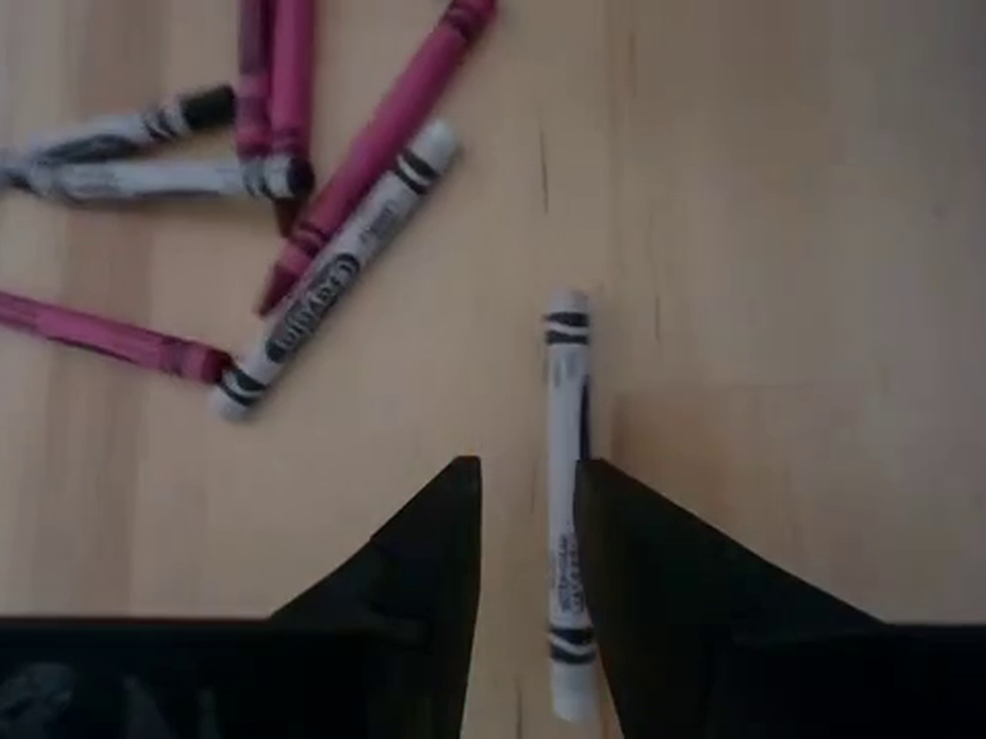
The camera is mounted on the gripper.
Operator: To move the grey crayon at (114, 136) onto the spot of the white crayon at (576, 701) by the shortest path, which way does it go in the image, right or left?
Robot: right
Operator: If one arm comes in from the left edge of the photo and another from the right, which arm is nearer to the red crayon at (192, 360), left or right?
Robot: left
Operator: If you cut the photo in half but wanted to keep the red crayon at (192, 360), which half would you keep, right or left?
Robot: left
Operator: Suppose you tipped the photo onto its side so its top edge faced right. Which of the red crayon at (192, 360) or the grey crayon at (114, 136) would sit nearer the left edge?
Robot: the red crayon
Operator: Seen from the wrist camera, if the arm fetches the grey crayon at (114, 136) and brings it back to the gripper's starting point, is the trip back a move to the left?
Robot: no
